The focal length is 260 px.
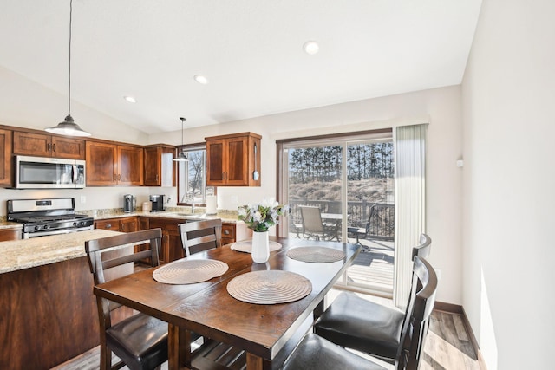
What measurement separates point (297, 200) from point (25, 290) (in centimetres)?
287

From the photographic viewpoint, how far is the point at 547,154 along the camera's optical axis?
955mm

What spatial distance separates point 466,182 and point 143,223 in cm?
463

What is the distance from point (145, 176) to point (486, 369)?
516 cm

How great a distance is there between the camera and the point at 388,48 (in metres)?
2.33

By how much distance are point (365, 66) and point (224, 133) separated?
2504 millimetres

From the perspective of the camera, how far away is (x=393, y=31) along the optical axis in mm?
2146

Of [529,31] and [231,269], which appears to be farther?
[231,269]

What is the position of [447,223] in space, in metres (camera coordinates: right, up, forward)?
(1.81, -0.41, 2.71)

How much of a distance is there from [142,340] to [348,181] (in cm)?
273

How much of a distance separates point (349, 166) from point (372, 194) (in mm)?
462

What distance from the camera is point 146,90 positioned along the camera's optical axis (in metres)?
3.66

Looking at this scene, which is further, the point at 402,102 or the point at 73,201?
the point at 73,201

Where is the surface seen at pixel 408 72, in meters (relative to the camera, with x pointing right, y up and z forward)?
(1.34, 1.15, 2.61)

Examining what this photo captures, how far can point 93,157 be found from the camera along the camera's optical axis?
4.10 metres

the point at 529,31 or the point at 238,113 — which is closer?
the point at 529,31

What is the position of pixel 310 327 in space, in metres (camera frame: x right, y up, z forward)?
(0.27, -1.17, 2.09)

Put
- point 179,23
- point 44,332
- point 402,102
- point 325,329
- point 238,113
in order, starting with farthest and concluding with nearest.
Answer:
1. point 238,113
2. point 402,102
3. point 179,23
4. point 44,332
5. point 325,329

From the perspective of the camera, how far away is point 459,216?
2.66 meters

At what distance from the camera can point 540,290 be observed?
38.9 inches

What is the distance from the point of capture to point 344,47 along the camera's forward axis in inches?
93.4

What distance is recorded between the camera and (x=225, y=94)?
3.47m

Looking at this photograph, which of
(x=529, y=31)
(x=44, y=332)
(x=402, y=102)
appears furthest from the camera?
(x=402, y=102)
